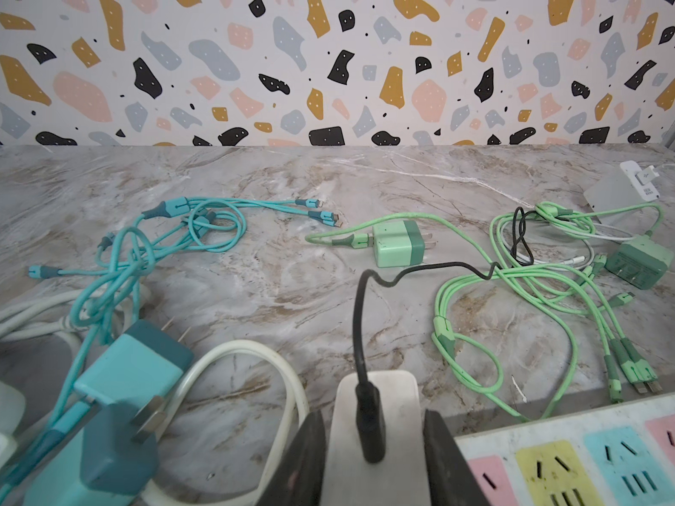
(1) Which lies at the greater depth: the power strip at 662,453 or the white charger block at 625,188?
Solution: The white charger block
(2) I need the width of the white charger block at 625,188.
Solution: 4.1 centimetres
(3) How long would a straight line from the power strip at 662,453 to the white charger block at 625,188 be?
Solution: 27.0 centimetres
